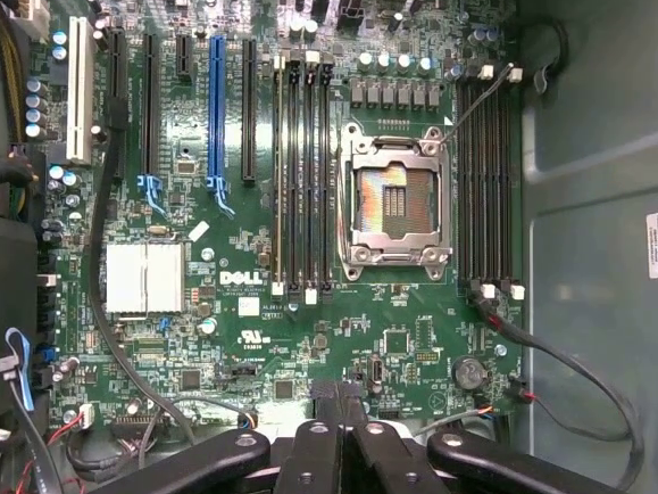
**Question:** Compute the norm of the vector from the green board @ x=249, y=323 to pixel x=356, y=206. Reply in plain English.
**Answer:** The distance is about 10.3 centimeters.

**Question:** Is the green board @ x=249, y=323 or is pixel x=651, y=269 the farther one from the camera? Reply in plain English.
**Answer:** It would be the green board @ x=249, y=323.

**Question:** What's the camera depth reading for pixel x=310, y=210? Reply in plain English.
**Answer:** I'd say 29.1 centimeters.

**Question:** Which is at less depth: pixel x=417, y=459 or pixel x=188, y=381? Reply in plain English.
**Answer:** Pretty sure it's pixel x=417, y=459.

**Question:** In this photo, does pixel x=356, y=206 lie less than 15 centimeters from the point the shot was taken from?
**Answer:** no

